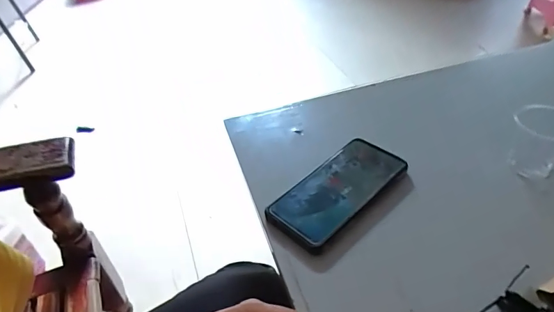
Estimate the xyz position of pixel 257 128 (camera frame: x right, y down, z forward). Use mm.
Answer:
(-27, -39, 580)

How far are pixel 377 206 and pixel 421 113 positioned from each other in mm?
350

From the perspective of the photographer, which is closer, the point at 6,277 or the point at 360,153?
the point at 6,277

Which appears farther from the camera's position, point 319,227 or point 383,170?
point 383,170

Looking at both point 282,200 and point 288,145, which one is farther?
point 288,145

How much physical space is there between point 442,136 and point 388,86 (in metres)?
0.181

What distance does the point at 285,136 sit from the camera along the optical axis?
1.868 ft

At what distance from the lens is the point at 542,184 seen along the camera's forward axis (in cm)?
46.8

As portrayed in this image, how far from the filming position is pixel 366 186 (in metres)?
0.464

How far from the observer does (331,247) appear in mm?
413

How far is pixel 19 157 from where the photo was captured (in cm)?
62.5

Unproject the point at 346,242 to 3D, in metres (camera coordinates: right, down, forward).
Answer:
(0.072, 0.089, 0.419)

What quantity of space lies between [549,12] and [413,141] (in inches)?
73.90

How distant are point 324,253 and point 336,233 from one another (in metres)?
0.025

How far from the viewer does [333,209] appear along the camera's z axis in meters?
0.447

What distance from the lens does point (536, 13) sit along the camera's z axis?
2.161 meters

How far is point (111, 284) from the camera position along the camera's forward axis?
86.7cm

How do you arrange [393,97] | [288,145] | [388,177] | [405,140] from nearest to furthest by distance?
1. [388,177]
2. [288,145]
3. [393,97]
4. [405,140]

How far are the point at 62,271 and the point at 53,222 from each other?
0.113 meters

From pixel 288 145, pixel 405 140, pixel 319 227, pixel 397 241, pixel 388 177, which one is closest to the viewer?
pixel 319 227

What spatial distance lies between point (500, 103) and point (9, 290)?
0.789m

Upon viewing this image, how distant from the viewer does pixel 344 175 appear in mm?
486

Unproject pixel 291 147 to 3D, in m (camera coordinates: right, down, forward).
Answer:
(0.020, -0.012, 0.580)
